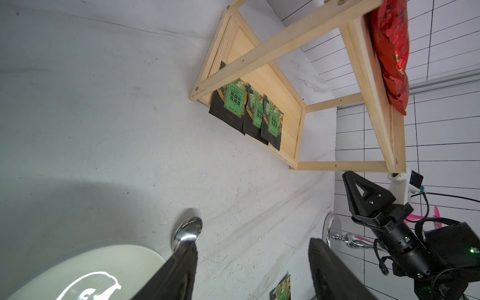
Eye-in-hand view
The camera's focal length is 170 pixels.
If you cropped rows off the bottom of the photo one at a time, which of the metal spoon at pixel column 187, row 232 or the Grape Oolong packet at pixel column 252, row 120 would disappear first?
the metal spoon

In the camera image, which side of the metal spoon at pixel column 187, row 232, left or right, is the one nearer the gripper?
right

